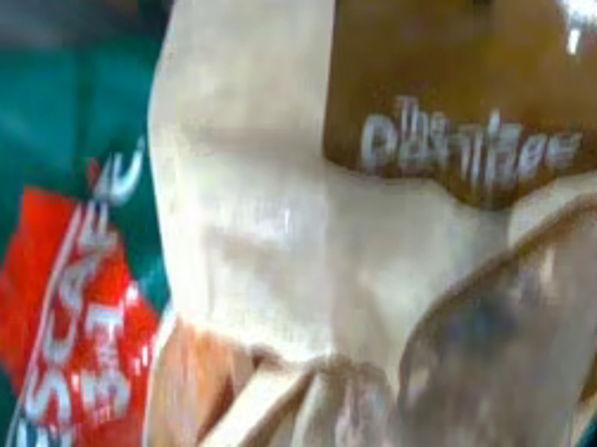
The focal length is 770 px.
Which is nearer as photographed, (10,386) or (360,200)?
(360,200)

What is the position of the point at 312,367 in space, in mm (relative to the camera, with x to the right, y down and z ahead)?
(3, 32, 170)

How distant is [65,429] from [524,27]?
0.548ft

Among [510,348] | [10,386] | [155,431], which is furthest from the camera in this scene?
[10,386]

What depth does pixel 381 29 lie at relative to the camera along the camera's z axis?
0.552 feet

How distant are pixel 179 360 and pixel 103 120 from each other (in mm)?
101

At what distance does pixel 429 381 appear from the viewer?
0.16 meters

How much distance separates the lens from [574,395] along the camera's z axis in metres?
0.16

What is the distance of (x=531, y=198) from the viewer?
0.17 meters

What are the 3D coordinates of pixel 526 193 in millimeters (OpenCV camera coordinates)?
(49, -6, 168)

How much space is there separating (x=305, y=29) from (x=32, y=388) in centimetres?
14.3

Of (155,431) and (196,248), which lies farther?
(155,431)

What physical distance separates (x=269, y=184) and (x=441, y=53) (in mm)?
46

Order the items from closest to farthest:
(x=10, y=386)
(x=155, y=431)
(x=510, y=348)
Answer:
1. (x=510, y=348)
2. (x=155, y=431)
3. (x=10, y=386)

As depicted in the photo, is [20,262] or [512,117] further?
[20,262]

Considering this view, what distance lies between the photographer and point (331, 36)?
0.17 metres

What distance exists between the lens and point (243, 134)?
0.17m

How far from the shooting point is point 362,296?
168 millimetres

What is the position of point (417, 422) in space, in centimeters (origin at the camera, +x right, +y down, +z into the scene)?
(2.5, 4.2, 15.9)

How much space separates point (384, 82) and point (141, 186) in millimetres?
103

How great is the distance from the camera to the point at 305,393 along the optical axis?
0.17 metres

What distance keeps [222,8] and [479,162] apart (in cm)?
6.7

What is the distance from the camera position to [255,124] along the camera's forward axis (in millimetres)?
175
